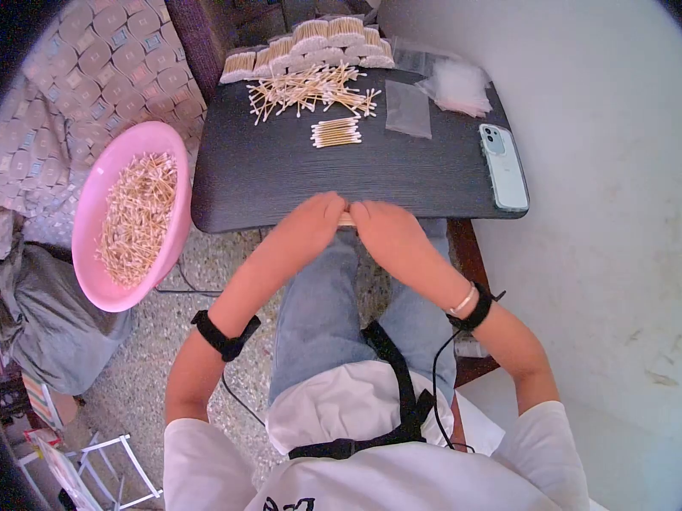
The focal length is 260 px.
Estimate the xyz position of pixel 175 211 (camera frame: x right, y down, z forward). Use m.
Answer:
(-0.243, -0.067, 0.324)

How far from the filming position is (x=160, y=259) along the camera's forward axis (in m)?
0.32

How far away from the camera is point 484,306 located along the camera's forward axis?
0.876ft

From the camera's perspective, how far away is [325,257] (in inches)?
22.22

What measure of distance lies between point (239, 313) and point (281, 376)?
218 millimetres

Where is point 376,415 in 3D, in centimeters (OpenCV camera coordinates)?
(4.9, 23.7, 33.3)

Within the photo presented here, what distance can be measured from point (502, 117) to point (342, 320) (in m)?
0.52

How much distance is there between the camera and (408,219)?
0.989 feet

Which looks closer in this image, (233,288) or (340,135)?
(233,288)

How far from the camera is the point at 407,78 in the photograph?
395mm

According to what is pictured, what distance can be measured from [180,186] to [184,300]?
662 millimetres

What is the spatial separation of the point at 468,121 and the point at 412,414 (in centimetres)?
50.4

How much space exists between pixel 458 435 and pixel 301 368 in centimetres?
60.9

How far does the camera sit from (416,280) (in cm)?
28.2

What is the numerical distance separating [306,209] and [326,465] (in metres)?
0.29

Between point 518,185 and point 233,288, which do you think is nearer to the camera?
point 233,288

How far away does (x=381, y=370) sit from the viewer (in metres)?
0.39

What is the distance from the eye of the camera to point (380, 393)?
36.0 centimetres

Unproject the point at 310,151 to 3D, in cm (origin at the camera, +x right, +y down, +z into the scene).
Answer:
(-4.9, -16.1, 38.3)

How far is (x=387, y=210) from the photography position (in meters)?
0.31
